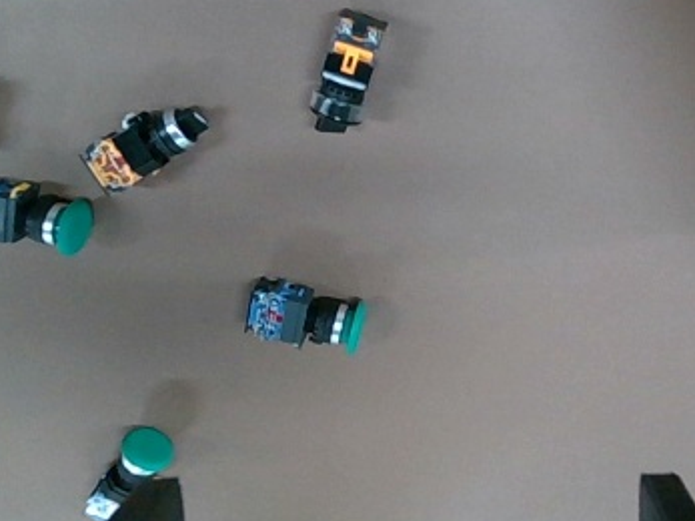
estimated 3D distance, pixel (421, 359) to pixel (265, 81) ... 23 cm
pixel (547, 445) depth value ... 60 cm
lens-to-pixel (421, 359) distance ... 58 cm
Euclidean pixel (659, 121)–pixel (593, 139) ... 5 cm
